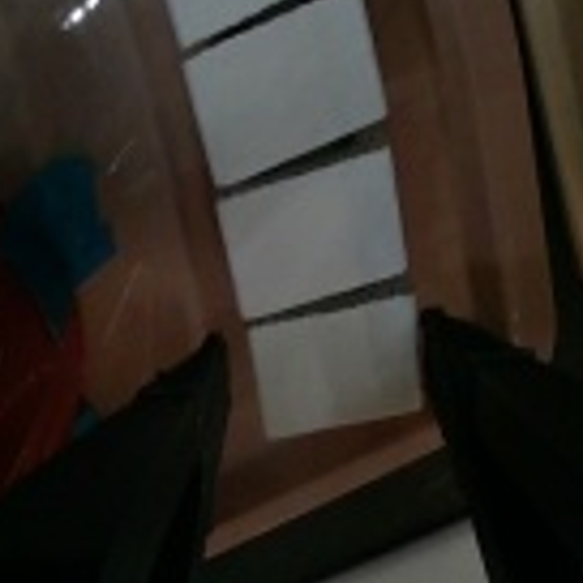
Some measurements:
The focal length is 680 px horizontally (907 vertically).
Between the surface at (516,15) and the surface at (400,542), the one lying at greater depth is the surface at (400,542).
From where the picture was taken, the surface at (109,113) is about 168 mm away.
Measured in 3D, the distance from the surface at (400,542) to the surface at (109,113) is 120 mm.
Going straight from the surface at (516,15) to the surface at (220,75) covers 76 mm.
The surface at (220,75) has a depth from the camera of 136 mm.
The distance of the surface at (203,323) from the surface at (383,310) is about 58 mm.
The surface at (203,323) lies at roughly 181 mm from the camera.
